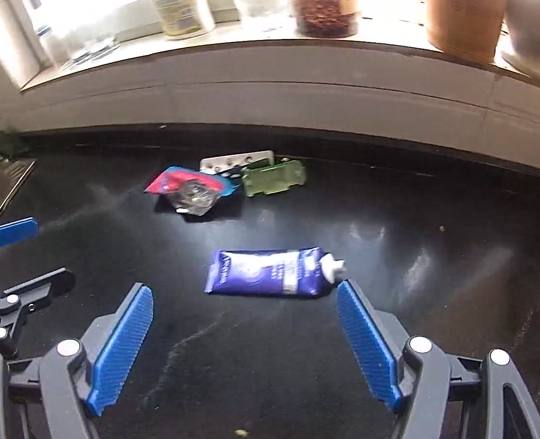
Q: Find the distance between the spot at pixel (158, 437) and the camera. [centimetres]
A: 23.1
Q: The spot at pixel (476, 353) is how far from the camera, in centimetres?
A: 23.6
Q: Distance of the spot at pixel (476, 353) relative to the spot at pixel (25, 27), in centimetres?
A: 100.3
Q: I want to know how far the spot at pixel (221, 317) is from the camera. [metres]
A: 0.306
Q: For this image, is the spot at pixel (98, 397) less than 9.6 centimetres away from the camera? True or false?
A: True
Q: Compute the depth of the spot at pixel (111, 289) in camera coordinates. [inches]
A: 13.4
